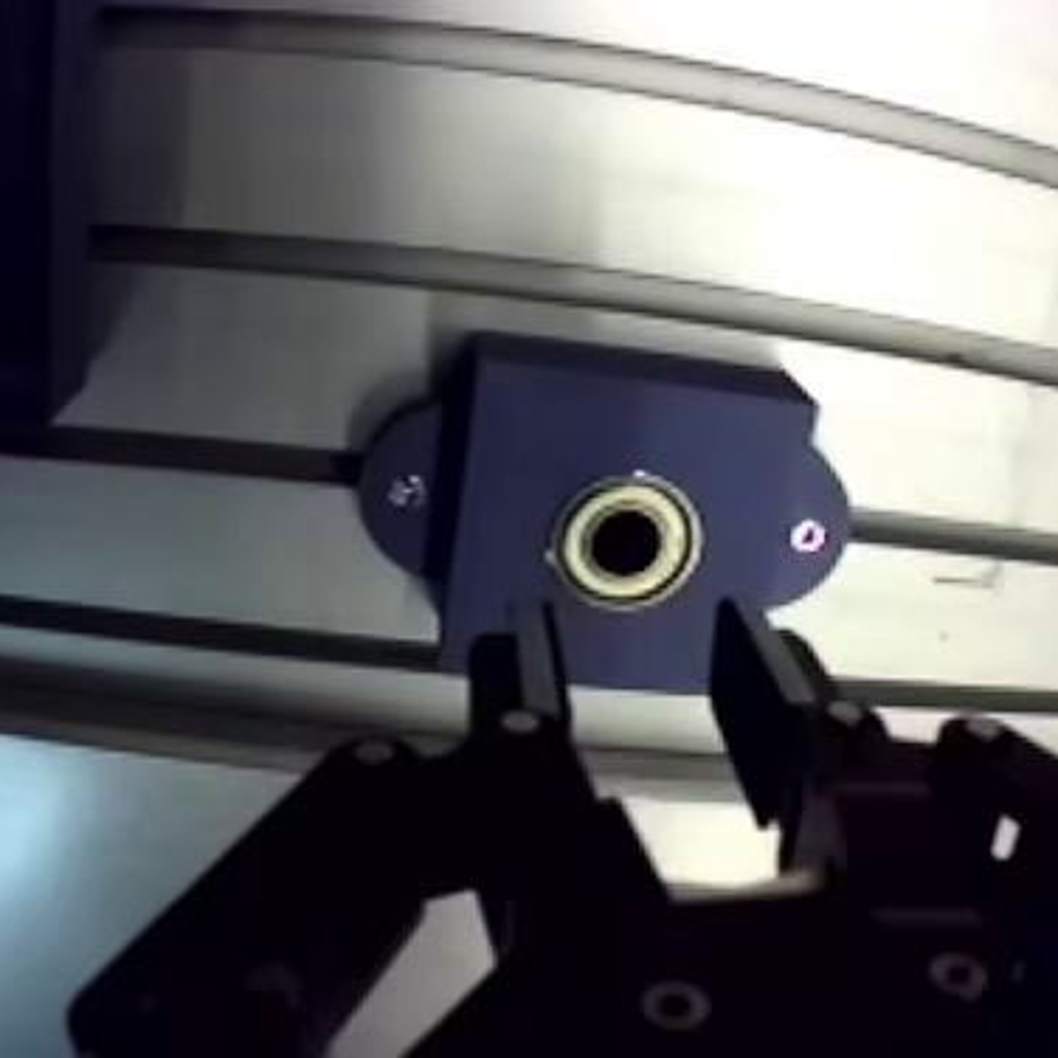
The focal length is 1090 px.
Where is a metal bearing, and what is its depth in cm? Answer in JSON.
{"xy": [628, 538], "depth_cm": 23.6}
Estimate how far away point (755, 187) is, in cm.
22.5
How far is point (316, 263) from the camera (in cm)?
23.7
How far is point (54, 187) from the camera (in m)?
0.200
